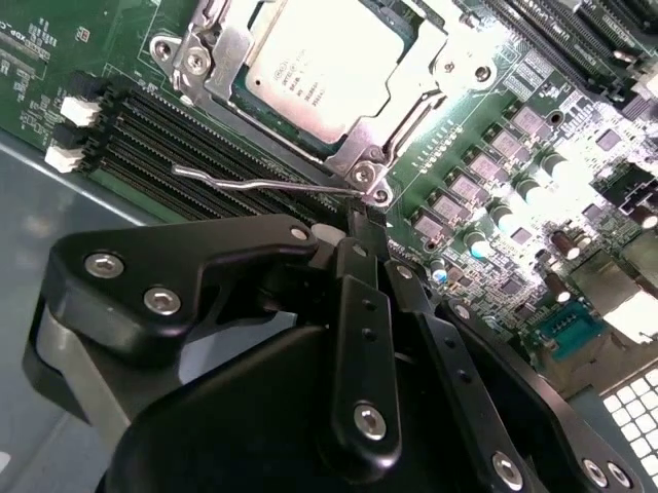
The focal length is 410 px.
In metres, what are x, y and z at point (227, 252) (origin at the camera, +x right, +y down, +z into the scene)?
(-0.023, 0.002, 0.093)

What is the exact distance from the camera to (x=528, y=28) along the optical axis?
5.08 inches

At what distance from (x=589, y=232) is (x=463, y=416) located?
130mm

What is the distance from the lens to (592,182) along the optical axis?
156 mm

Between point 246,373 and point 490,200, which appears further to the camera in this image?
point 490,200

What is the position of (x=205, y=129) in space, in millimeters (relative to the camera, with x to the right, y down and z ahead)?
(-46, -42, 151)

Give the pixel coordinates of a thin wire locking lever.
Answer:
[256,183]

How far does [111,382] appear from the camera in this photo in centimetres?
6.6

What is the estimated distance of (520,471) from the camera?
2.63 inches

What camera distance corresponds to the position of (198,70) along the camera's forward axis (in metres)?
0.136

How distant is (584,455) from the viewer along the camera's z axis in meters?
0.082

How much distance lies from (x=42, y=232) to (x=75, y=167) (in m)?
0.040

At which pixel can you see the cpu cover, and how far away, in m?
(411, 98), 0.138 m

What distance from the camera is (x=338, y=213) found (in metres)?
0.162

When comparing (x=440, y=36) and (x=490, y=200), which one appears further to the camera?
(x=490, y=200)

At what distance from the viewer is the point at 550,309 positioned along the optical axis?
0.188m

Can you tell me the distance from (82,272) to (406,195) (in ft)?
0.397

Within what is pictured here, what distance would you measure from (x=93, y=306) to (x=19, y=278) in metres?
0.152
